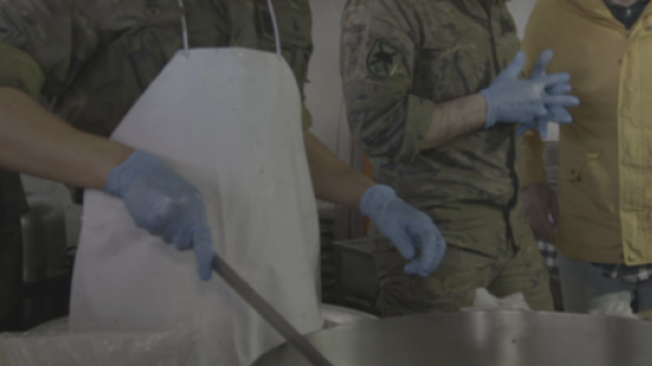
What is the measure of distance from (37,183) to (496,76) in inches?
124

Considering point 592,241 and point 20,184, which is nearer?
point 592,241

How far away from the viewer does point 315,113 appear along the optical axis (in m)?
5.64

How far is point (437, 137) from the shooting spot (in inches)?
89.0

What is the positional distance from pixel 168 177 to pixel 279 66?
0.94ft

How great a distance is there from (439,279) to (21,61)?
3.97ft

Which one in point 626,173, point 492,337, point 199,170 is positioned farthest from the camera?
point 626,173

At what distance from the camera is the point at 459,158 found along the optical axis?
91.9 inches

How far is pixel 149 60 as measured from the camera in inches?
57.7

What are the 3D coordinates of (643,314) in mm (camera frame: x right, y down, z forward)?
(536, 223, 1629)

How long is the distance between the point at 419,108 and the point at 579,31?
0.62 meters

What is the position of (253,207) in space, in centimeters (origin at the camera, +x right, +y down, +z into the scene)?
(-11, 4, 152)

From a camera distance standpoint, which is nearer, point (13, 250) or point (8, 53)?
point (8, 53)

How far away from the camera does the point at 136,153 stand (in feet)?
4.58

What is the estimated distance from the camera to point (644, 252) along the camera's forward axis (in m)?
2.44

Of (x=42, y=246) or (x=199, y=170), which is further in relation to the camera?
(x=42, y=246)

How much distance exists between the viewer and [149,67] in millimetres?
1472

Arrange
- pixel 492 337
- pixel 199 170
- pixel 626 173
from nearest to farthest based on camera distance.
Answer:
pixel 492 337, pixel 199 170, pixel 626 173

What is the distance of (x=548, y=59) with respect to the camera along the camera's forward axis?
2374 mm

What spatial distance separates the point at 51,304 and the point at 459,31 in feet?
8.53

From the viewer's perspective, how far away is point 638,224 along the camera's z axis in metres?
2.45

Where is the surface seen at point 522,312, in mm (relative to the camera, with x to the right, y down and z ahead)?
(246, 162, 1209)

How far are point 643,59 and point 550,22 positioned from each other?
0.98ft
